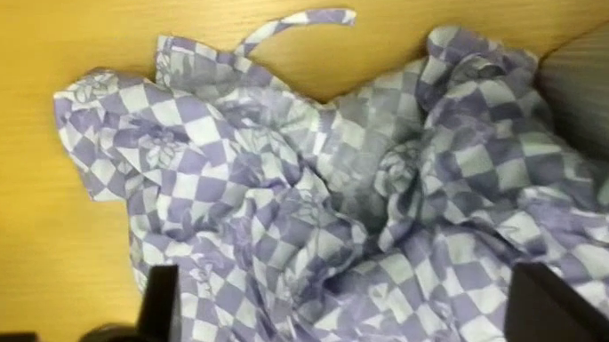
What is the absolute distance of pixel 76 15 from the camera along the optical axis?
39.9cm

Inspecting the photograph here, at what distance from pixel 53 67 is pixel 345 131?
0.190 meters

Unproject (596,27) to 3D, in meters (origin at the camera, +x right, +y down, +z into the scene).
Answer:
(0.165, -0.081, 0.400)

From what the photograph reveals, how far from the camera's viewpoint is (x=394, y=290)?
12.59 inches

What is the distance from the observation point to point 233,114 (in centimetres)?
36.0

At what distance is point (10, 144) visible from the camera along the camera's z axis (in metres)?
0.413

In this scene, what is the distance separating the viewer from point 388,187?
35.6 centimetres

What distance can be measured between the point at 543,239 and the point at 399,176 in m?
0.082

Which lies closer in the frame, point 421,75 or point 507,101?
point 507,101

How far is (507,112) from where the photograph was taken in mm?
340

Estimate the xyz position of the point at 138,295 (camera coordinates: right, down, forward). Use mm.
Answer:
(-114, 85, 432)

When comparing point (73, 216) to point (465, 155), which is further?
point (73, 216)

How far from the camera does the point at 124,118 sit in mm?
379

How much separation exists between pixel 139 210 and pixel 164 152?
43 millimetres

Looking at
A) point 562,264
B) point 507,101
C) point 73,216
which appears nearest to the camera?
point 562,264

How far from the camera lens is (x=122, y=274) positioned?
1.407ft

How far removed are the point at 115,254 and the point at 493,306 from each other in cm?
24.6

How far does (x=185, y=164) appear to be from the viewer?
0.368 metres

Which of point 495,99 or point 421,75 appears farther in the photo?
point 421,75

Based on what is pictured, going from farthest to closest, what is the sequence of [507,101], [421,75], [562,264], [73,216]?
[73,216] > [421,75] > [507,101] > [562,264]

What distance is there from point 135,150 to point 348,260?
0.462 ft

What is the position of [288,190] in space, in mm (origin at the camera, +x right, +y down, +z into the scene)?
(-10, 11, 371)

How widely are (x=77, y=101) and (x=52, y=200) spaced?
0.252 ft
